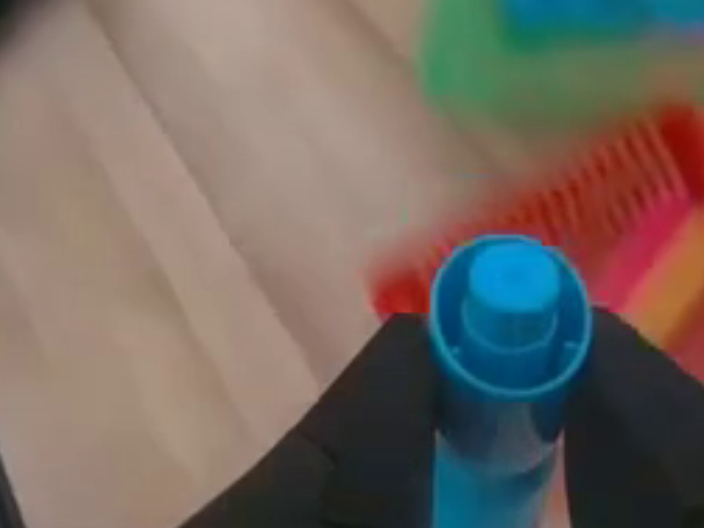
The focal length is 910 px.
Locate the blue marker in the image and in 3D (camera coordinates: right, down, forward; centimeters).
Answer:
(490,420), at (1.5, 1.7, 9.8)

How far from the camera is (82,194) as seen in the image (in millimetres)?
578

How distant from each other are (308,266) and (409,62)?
120 mm

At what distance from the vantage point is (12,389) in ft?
1.843

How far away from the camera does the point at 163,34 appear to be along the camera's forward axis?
22.82 inches

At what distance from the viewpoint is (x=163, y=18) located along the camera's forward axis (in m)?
0.585

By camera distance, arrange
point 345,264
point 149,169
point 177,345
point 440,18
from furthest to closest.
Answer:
point 149,169 > point 177,345 > point 345,264 > point 440,18

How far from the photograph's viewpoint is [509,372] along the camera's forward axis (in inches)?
3.74

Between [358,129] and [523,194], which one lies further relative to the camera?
[358,129]

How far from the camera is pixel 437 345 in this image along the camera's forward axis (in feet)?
0.307

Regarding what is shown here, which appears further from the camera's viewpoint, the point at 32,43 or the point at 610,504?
the point at 32,43

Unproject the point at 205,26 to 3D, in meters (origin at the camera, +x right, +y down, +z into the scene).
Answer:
(-0.091, -0.149, 0.562)

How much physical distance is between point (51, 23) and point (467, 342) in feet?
2.031

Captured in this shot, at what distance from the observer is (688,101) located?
1.193 ft

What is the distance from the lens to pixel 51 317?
56.2 centimetres

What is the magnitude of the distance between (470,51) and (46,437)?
0.327 meters

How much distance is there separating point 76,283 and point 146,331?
0.228 feet

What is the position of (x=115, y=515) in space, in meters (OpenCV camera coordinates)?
(-0.124, 0.132, 0.497)
